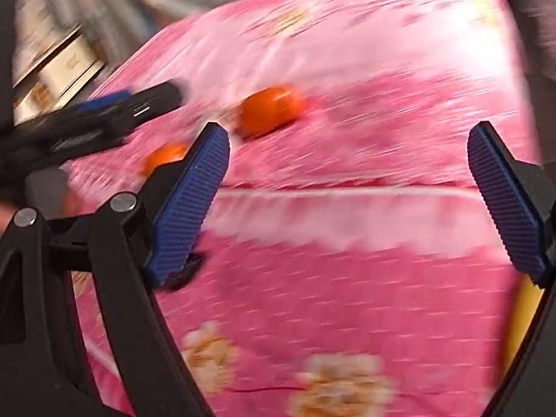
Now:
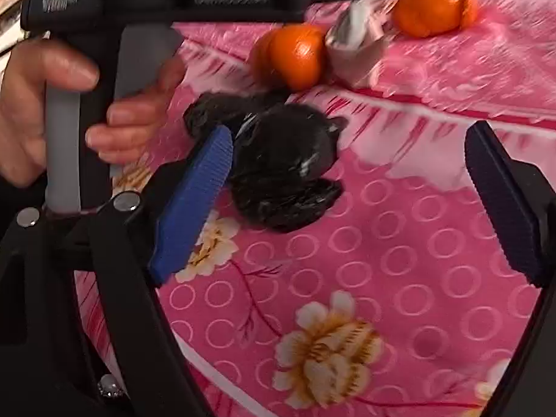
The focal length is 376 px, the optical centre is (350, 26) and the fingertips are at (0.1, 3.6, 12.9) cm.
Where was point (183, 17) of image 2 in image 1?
[60, 159]
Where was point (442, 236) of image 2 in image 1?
[273, 280]
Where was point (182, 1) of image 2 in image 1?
[47, 151]
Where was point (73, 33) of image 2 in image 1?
out of view
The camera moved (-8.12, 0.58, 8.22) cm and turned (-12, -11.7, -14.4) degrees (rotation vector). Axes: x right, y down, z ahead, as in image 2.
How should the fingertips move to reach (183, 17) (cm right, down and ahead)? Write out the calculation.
Match in image 1: (60, 159)
Lens distortion: too large to triangulate
Estimated depth: about 13.4 cm
Right of the camera: about -6.4 cm
Down from the camera: about -0.3 cm
From the fingertips = (right, down, depth) - fingertips = (-6.4, -0.3, 13.4) - (0.1, 3.6, 12.9) = (-6.5, -3.9, 0.5) cm
Between the fingers? no
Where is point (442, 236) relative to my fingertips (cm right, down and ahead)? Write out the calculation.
Match in image 1: (273, 280)
Lens distortion: too large to triangulate
Estimated depth: about 14.3 cm
Right of the camera: about 4.1 cm
Down from the camera: about 9.2 cm
From the fingertips = (right, down, depth) - fingertips = (4.1, 9.2, 14.3) - (0.1, 3.6, 12.9) = (4.0, 5.6, 1.4) cm
Between the fingers? no
